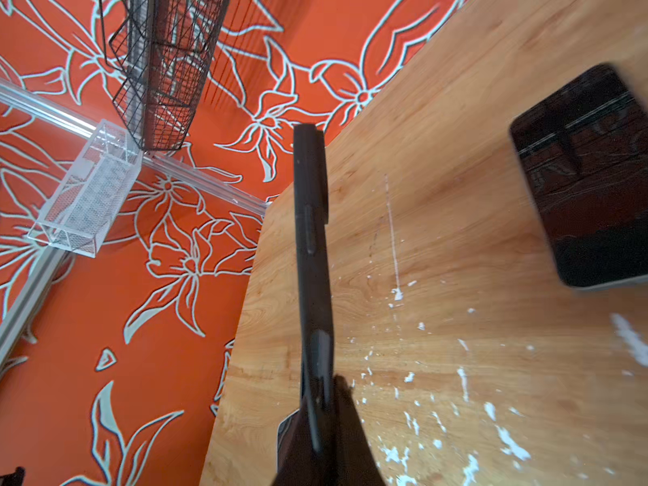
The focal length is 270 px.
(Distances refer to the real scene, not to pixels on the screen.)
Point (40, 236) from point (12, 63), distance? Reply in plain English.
My estimate is 35.1 cm.
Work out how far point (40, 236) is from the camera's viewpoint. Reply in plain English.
The depth is 60.9 cm.
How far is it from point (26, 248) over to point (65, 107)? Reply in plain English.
Close to 33.5 cm.
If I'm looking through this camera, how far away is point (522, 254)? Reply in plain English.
Close to 20.4 cm.
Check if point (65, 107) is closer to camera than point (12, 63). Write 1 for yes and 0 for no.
0
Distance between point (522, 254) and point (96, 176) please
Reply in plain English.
About 75.6 cm, straight-line.
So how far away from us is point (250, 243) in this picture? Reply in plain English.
88.7 cm.
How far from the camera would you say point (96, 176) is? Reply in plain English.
Somewhere near 58.6 cm.
